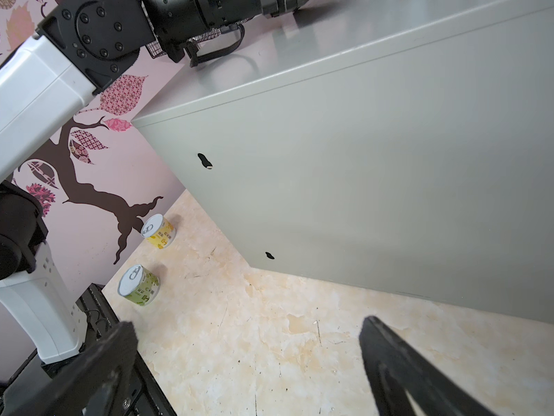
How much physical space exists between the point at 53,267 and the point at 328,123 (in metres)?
0.388

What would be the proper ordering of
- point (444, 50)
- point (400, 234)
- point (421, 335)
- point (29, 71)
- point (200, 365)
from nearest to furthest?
point (444, 50)
point (29, 71)
point (400, 234)
point (421, 335)
point (200, 365)

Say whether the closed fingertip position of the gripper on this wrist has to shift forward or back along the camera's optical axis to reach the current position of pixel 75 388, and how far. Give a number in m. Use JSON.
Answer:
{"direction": "back", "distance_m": 0.037}

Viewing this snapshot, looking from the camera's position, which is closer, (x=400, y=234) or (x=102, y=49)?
(x=102, y=49)

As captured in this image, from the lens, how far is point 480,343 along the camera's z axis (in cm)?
33.0

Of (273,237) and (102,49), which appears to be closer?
(102,49)

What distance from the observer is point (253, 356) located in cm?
40.0

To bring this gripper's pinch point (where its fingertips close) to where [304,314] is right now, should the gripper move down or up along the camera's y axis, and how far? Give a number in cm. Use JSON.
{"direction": "down", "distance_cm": 12.2}

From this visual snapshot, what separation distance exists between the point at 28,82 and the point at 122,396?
0.790 feet

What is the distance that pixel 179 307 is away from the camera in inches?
19.93

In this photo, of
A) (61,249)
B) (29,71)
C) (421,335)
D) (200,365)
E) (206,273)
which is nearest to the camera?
(29,71)

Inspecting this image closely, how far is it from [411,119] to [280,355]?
1.195ft

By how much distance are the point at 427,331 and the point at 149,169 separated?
78.9 centimetres

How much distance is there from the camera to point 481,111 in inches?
6.26

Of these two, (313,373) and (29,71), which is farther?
(313,373)

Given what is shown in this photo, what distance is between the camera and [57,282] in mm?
293

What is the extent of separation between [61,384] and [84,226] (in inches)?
29.73

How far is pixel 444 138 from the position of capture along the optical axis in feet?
0.582

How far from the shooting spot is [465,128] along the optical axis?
0.169 meters

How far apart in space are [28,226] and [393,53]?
1.295ft

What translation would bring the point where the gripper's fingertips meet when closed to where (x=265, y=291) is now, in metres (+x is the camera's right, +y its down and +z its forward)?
(-0.013, 0.105, 0.366)

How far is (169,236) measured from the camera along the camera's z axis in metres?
0.633

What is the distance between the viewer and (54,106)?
0.597ft

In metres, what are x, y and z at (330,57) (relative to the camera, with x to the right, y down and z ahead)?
(0.034, -0.092, 0.154)

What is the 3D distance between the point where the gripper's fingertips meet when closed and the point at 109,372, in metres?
0.048

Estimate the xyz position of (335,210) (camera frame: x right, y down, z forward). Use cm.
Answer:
(6.3, 0.2, 27.2)

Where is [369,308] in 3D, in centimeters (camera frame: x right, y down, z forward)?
(13.9, 14.4, 39.0)
